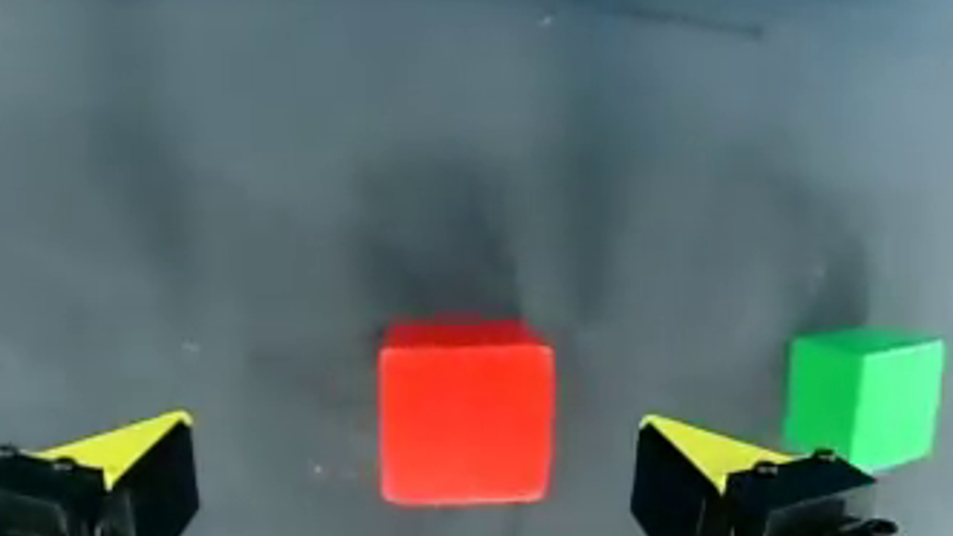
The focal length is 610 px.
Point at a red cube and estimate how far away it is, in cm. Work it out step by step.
Pixel: (462, 387)
Endpoints: (381, 414), (551, 414)
Size in the image = 551 - 381 = 170 px
Real size ≈ 2.9 cm
Distance = focal length × real size / size in the image = 610 × 2.9 / 170 = 10.4 cm
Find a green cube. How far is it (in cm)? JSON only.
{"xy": [859, 387], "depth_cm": 10.1}
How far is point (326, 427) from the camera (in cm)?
12.8
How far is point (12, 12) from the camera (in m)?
0.13
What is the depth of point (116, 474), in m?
0.08
